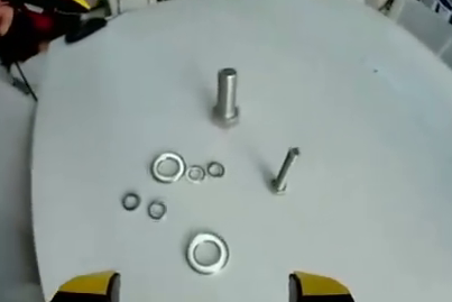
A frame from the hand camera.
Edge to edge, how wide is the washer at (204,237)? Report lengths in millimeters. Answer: Approx. 34 mm.
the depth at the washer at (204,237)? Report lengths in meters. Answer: Approx. 0.196 m.
